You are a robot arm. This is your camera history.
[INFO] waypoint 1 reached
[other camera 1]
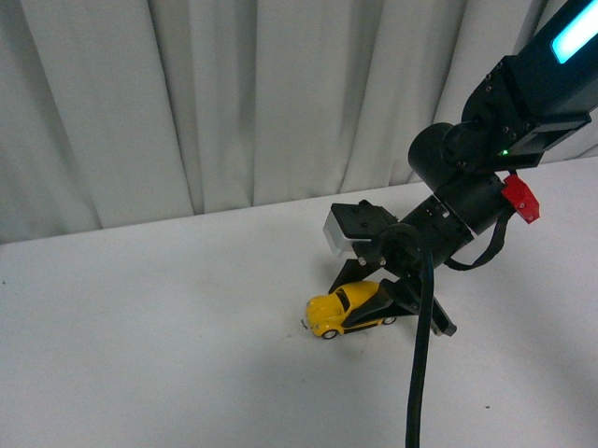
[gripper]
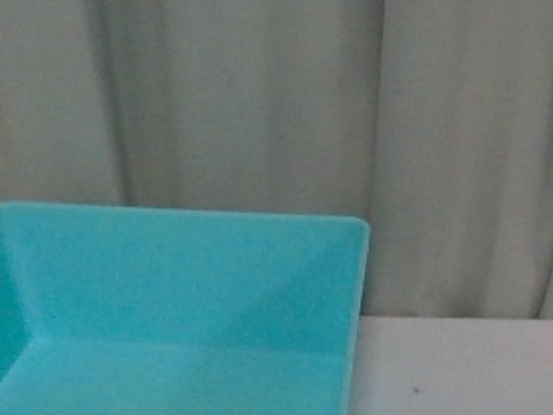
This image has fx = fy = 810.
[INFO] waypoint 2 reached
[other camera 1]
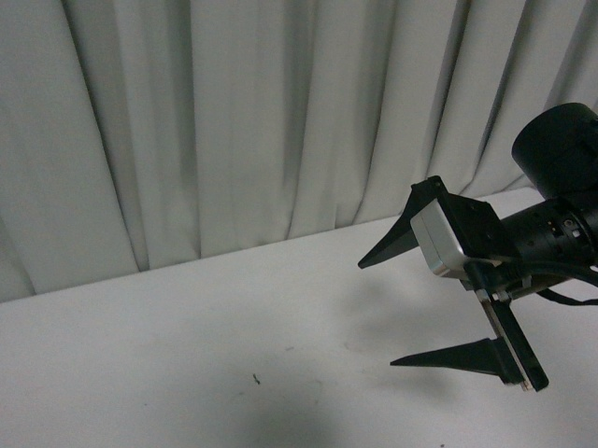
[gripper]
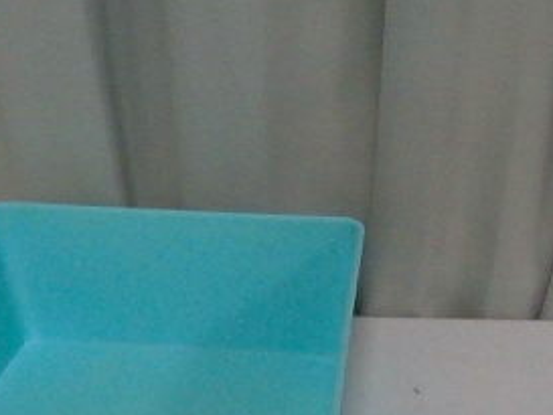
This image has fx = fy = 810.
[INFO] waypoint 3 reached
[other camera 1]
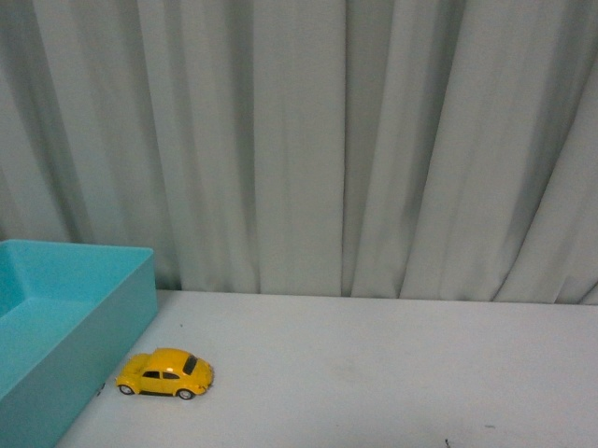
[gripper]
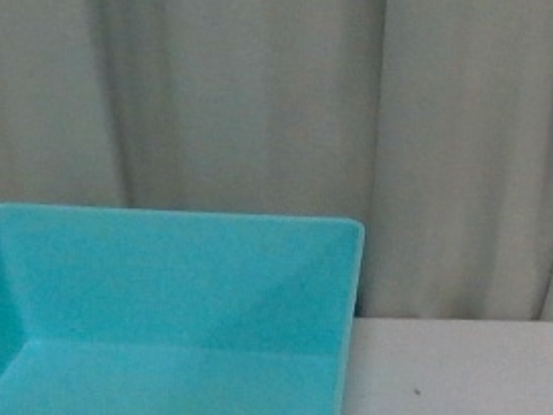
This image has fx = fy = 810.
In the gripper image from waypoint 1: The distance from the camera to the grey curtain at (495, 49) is 19 inches.
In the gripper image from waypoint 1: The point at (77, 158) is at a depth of 21 inches.
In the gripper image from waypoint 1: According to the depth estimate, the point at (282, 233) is 20 inches from the camera.
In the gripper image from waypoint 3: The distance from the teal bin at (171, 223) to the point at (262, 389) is 5 inches.
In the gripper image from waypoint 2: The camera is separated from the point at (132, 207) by 22 inches.
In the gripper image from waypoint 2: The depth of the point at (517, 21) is 18 inches.
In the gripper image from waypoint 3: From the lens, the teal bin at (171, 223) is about 20 inches away.
